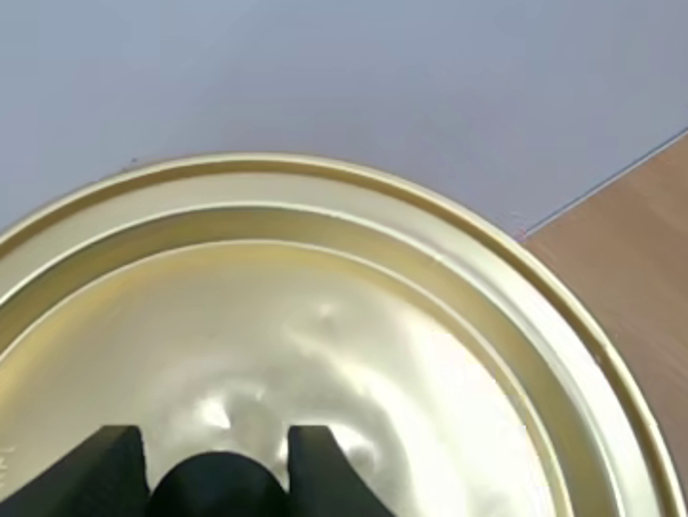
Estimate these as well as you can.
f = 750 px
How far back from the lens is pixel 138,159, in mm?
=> 230 millimeters
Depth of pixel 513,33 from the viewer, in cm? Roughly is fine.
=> 31 centimeters
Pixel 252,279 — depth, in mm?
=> 168 millimeters
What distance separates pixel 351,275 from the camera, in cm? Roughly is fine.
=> 17 centimeters
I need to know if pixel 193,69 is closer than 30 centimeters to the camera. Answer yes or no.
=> yes
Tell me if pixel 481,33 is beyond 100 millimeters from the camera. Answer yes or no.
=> yes
